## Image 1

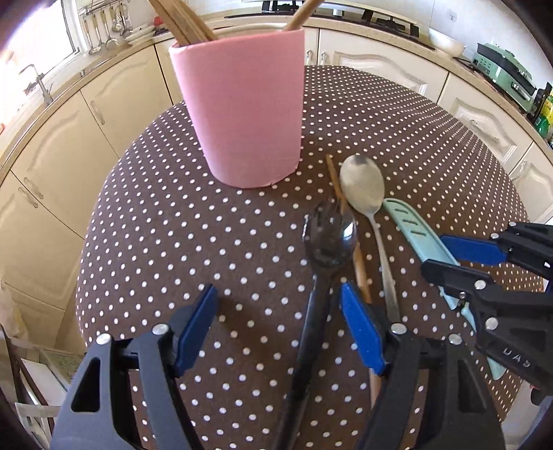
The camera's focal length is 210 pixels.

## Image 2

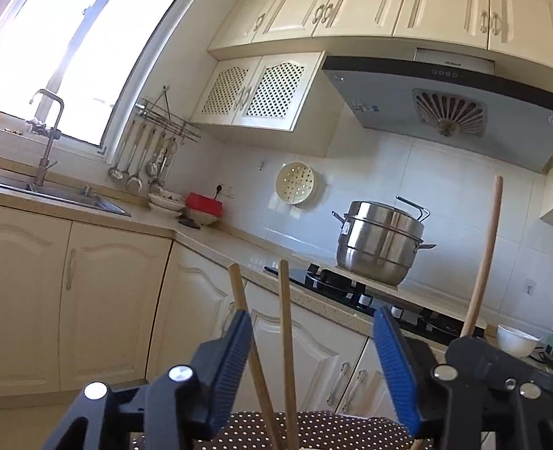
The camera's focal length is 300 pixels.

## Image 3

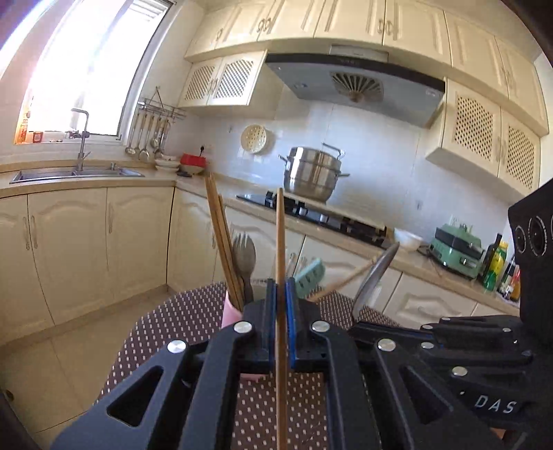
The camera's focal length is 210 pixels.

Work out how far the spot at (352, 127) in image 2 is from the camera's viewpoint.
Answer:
Somewhere near 1429 mm.
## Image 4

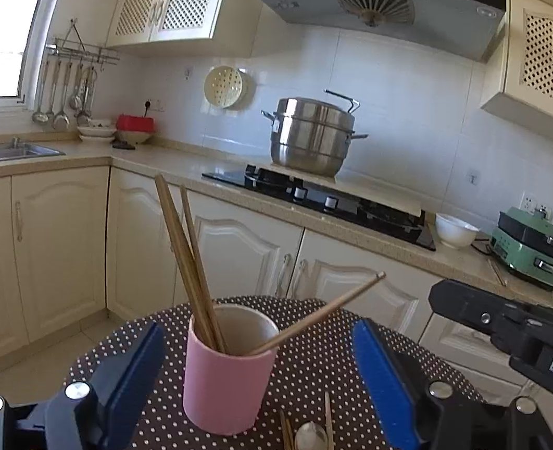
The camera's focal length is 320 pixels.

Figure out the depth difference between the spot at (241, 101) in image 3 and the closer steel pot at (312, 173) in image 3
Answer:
Close to 156 mm.
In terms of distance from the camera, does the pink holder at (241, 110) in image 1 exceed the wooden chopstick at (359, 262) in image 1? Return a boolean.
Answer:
false
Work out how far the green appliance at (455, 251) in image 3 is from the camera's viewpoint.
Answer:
Approximately 683 mm.
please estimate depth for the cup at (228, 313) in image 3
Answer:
Maybe 212 mm.
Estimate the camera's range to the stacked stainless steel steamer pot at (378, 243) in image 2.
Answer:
Maybe 912 mm.
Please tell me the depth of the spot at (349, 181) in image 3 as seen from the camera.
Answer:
Depth: 1247 mm.
